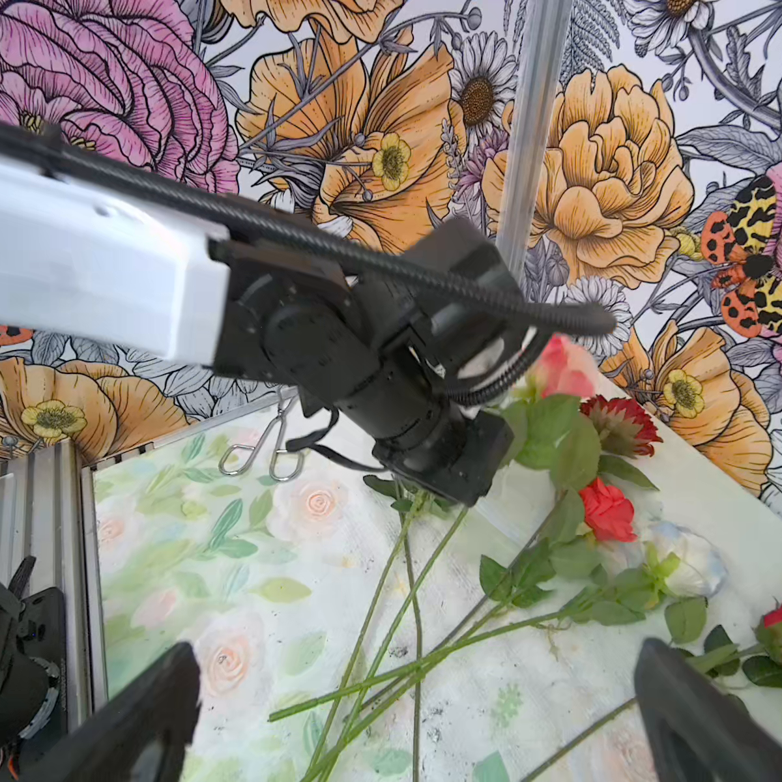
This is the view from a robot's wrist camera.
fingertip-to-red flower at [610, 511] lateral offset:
20.5 cm to the right.
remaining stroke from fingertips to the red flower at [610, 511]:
30.9 cm.
